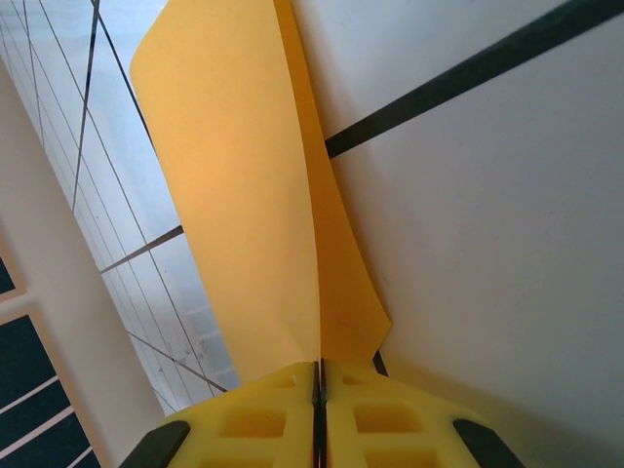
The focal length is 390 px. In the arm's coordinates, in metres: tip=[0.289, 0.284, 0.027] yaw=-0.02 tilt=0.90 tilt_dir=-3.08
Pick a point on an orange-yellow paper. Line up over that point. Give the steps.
Orange-yellow paper: at (221, 82)
Spot straight below the gripper: (363, 351)
Error right in the picture ≈ -0.049 m
Error up in the picture ≈ 0.062 m
Picture right, in the arm's axes = (cos(yaw), sin(yaw)) = (cos(-0.02), sin(-0.02)) = (1.000, -0.020)
Picture up, in the arm's axes = (-sin(yaw), cos(yaw)) = (0.020, 1.000)
Move = error right × picture right + error up × picture up = -0.049 × (1.000, -0.020) + 0.062 × (0.020, 1.000) = (-0.048, 0.063) m
Goal = tip + move = (0.289, 0.284) + (-0.048, 0.063) = (0.241, 0.347) m
Distance to move = √((-0.048)² + 0.063²) = 0.079 m
Already lined up (within 0.02 m)? 0.079 ≥ 0.02, so no
